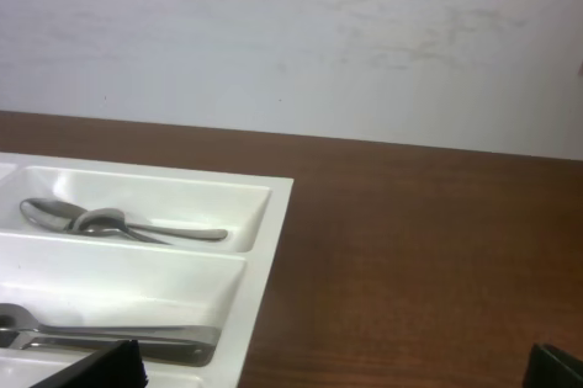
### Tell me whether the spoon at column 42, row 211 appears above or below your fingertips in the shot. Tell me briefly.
The spoon at column 42, row 211 appears above the fingertips in the shot.

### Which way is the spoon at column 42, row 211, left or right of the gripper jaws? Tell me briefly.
Going by the photo, left.

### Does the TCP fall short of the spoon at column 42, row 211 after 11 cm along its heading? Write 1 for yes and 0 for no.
1

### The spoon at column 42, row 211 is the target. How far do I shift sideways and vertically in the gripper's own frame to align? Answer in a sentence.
Move 27.3 cm to the left and 8.0 cm down.

